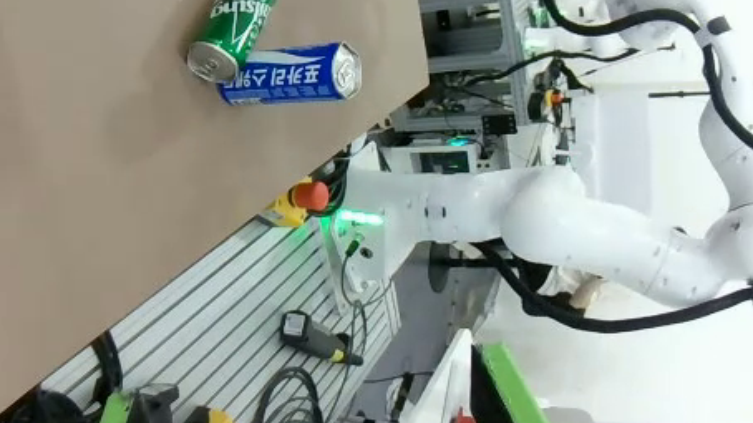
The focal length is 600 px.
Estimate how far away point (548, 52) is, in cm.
222.9
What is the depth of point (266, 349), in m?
0.874
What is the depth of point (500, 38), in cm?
239.6
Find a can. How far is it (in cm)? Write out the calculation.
Pixel: (216, 57)
Edge pixels: (213, 6), (260, 31)
Span in the image = √((260 − 213)² + (31 − 6)²) = 53 px
Physical span ≈ 4.9 cm
Depth = focal length × physical span / span in the image = 600 × 4.9 / 53 = 55.5 cm
